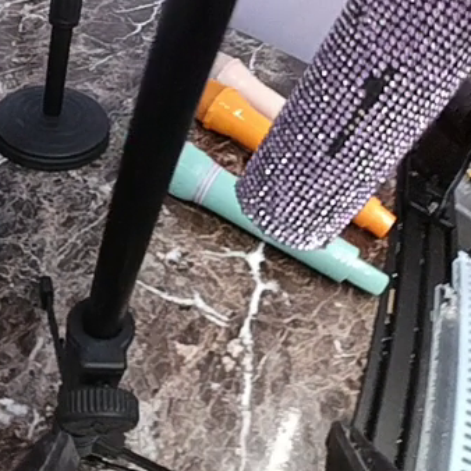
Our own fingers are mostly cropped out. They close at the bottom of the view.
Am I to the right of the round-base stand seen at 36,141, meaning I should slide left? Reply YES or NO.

YES

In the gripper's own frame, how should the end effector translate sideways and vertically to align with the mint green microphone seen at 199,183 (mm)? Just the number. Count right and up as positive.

(3, -51)

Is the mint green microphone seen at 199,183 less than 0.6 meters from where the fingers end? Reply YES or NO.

YES

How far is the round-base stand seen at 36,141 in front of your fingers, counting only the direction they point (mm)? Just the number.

302

